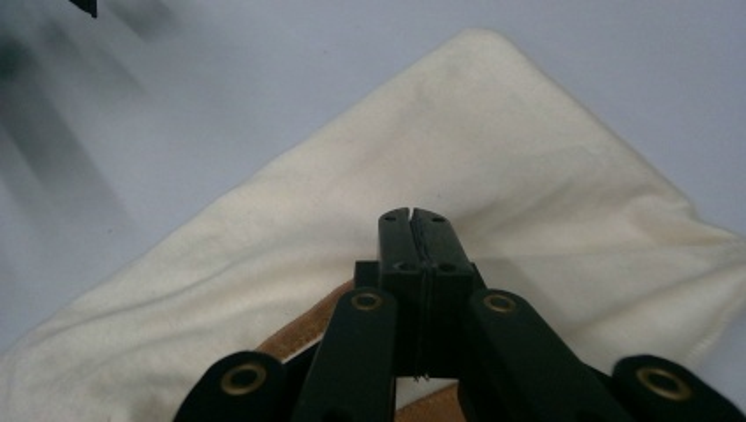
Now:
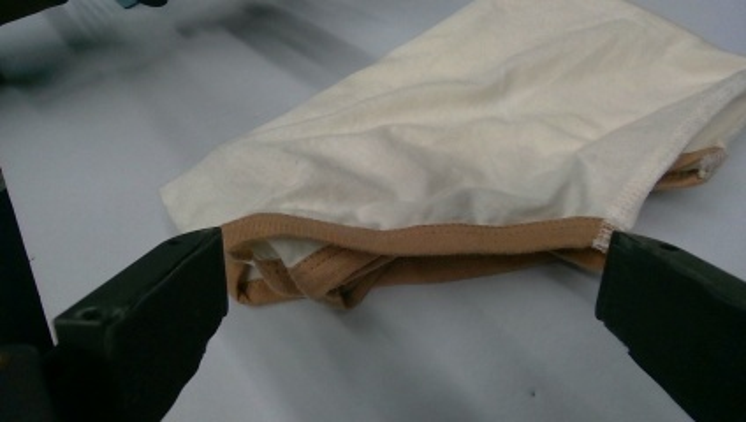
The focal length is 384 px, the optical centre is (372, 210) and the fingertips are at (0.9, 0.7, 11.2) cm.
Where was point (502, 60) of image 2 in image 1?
[420, 195]
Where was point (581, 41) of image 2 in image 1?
[526, 180]
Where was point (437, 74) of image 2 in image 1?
[336, 208]
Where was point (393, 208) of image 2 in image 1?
out of view
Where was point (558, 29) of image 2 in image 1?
[499, 148]
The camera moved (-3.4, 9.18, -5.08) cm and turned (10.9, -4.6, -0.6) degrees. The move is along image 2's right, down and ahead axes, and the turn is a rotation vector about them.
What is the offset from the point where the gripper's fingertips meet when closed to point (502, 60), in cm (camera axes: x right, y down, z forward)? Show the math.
Match in image 1: (420, 195)
Lens distortion: small
Without the rotation = (420, 195) rotated by (-10.9, 4.6, 0.6) degrees = (452, 270)
Shift in y = 270 − 60 = 210 px
Pixels from centre = 270 − 210 = 60 px
Depth = (focal length × move down − pixels from centre × move ahead) / shift = (384 × 9.18 − 60 × (-5.08)) / 210 = (3525.12 − (-304.8)) / 210 = 3829.92 / 210 = 18.2 cm
Right of the camera = (x − centre x) × depth / focal length = (502 − 372) × 18.2 / 384 = 6.2 cm
Down from the camera = (y − centre y) × depth / focal length = (60 − 210) × 18.2 / 384 = -7.1 cm
From the fingertips = (right, down, depth) − fingertips = (6.2, -7.1, 18.2) − (0.9, 0.7, 11.2) = (5.3, -7.8, 7.0) cm
Is that point where the fingertips would close? no
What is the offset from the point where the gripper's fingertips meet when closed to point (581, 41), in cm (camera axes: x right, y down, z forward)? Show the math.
Match in image 1: (526, 180)
Lens distortion: small
Without the rotation = (526, 180) rotated by (-10.9, 4.6, 0.6) degrees = (564, 255)
Shift in y = 255 − 41 = 214 px
Pixels from centre = 255 − 210 = 45 px
Depth = (focal length × move down − pixels from centre × move ahead) / shift = (384 × 9.18 − 45 × (-5.08)) / 214 = (3525.12 − (-228.6)) / 214 = 3753.72 / 214 = 17.5 cm
Right of the camera ≈ 9.6 cm
Down from the camera ≈ -7.9 cm
From the fingertips = (right, down, depth) − fingertips = (9.6, -7.9, 17.5) − (0.9, 0.7, 11.2) = (8.7, -8.6, 6.3) cm
Is that point where the fingertips would close? no
